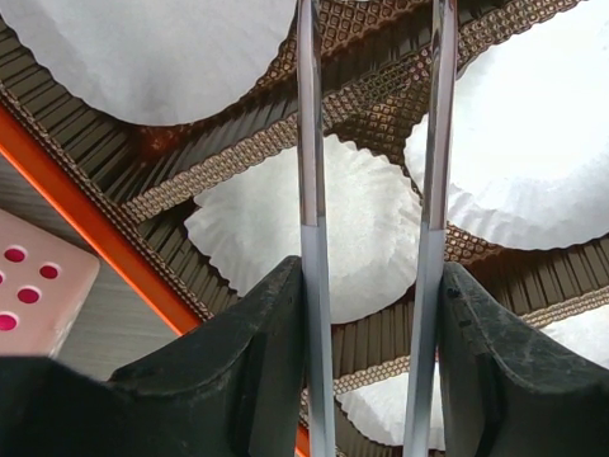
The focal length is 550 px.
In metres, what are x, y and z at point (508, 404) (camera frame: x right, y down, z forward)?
(0.024, 0.021, 0.063)

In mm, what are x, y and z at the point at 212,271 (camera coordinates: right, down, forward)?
(-35, 16, 221)

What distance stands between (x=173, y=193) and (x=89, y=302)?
0.13m

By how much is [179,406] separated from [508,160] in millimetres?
172

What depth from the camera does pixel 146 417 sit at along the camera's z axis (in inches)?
1.94

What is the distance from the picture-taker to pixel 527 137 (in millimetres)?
190

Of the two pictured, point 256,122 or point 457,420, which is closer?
point 457,420

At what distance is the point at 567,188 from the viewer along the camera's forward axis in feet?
0.64

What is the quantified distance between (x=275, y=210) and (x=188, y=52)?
0.07 meters

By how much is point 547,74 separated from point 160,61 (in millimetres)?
134

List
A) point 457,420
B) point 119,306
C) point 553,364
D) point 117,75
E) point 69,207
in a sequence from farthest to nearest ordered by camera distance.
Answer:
point 119,306, point 117,75, point 69,207, point 457,420, point 553,364

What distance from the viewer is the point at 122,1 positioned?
18.9cm

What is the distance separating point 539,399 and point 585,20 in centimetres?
15.4

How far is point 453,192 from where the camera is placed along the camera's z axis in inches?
8.08

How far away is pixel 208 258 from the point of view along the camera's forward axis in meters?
0.22

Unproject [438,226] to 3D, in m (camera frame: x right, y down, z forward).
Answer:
(0.032, 0.000, 0.126)

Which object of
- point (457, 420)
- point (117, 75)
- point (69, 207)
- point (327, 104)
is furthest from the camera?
point (117, 75)

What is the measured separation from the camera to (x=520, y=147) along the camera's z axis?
0.632ft

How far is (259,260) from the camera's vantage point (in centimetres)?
23.6

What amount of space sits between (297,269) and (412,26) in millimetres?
82

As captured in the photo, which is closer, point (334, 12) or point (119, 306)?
point (334, 12)

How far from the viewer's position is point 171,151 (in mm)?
204

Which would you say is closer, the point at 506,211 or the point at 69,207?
the point at 69,207
